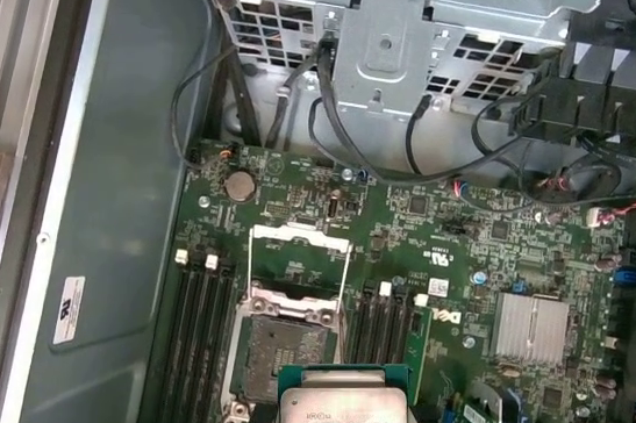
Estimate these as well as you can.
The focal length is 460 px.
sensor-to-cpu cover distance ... 32 centimeters.
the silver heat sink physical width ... 5 centimeters.
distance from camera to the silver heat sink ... 30 centimeters.
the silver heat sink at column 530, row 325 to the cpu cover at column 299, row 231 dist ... 17 centimeters.
